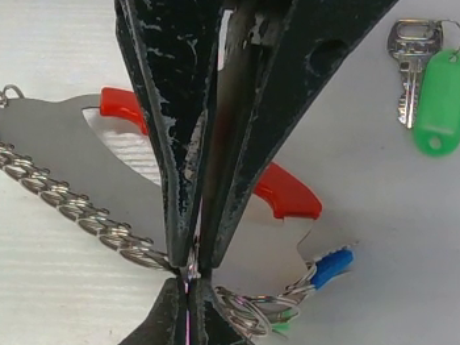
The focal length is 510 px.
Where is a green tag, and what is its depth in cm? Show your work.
Pixel: (448, 75)
Opposite edges: (433, 156), (452, 51)
Apparent size = sqrt((452 - 433)^2 + (156 - 51)^2) = 107 px
Real size: about 4.9 cm
Depth = focal length * real size / apparent size = 510 * 4.9 / 107 = 23.4 cm
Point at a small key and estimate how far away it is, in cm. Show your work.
Pixel: (415, 40)
Opposite edges: (415, 20), (415, 117)
Apparent size = 117 - 20 = 97 px
Real size: about 4.7 cm
Depth = focal length * real size / apparent size = 510 * 4.7 / 97 = 24.7 cm
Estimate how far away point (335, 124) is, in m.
0.238
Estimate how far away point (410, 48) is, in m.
0.238
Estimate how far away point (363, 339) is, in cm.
22.4
